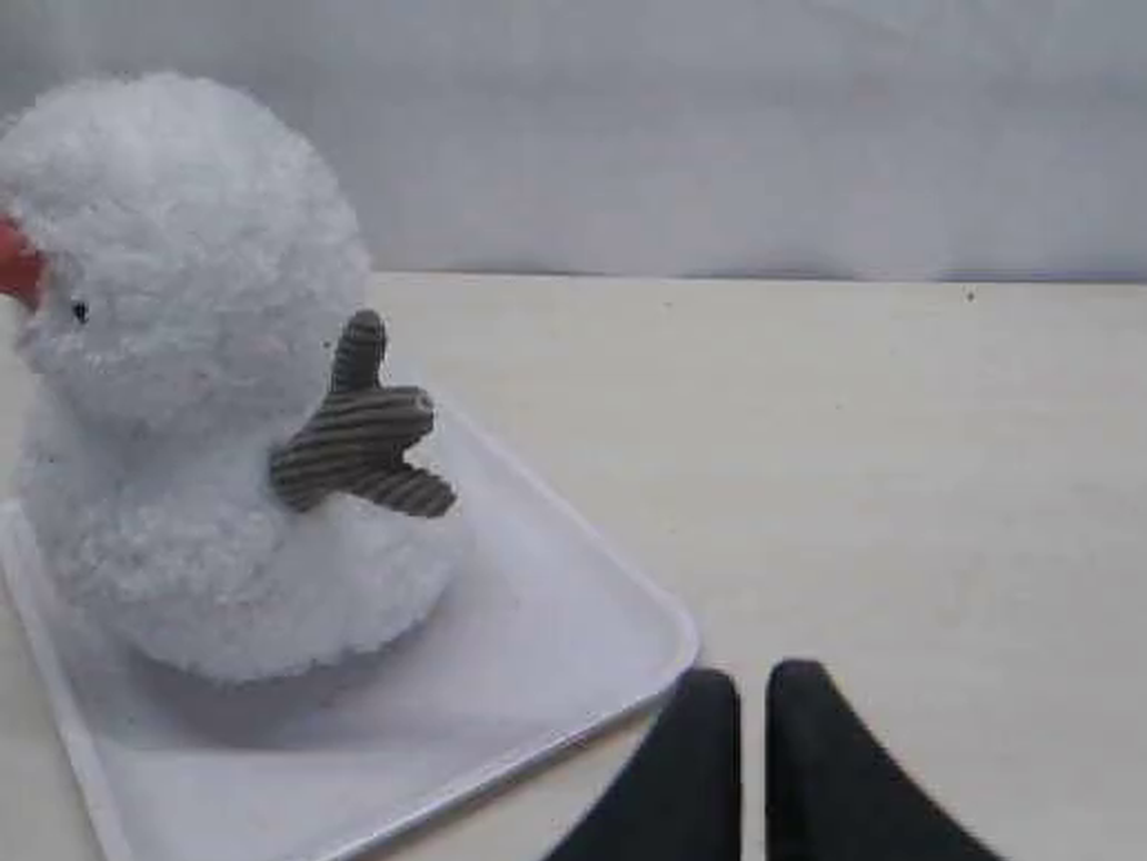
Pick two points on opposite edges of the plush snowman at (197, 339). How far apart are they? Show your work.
Physical size ≈ 18.2 cm
Opposite edges: (133, 81), (281, 674)
Apparent size = √((281 − 133)² + (674 − 81)²) = 611 px
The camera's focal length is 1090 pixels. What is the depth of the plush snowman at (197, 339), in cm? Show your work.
Distance from the camera = focal length × physical size ÷ apparent size = 1090 × 18.2 ÷ 611 = 32.5 cm
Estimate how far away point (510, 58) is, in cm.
63.8
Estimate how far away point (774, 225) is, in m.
0.700
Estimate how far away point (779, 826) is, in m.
0.102
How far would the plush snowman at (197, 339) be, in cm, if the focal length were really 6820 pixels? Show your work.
Distance from the camera = focal length × physical size ÷ apparent size = 6820 × 18.2 ÷ 611 = 203.1 cm
